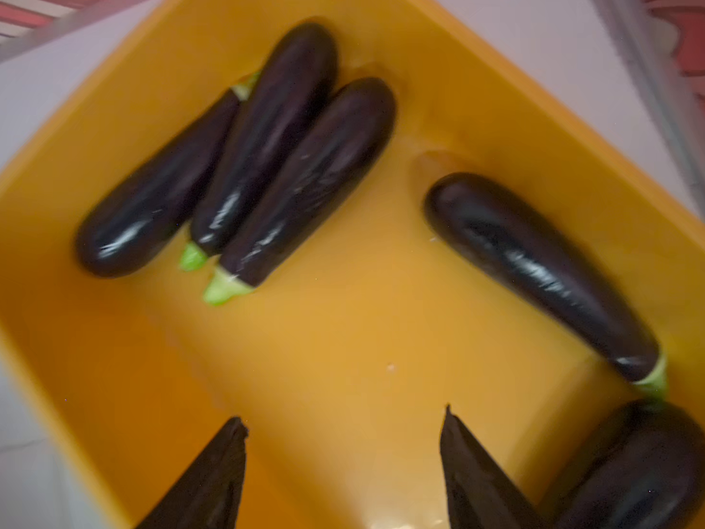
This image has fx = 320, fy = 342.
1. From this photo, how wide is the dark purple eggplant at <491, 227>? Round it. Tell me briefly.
It measures about 3 centimeters.
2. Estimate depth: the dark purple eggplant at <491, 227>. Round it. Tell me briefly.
Roughly 16 centimeters.
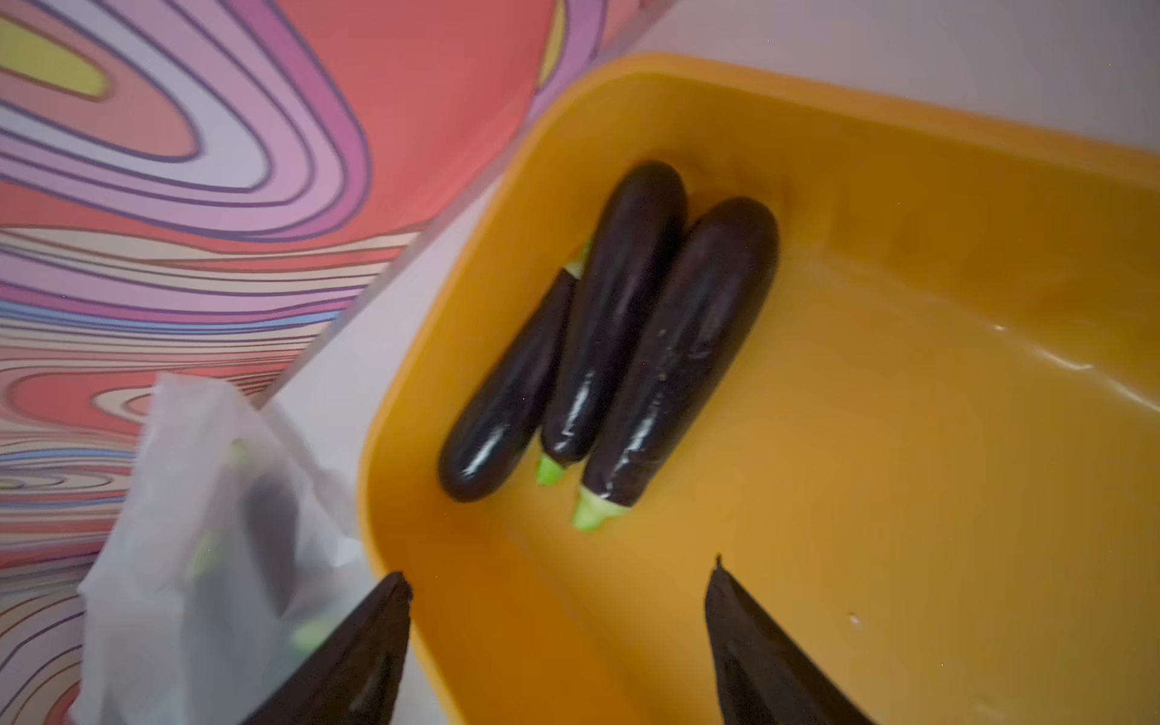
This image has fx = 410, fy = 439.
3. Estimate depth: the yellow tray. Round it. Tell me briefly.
Roughly 15 centimeters.
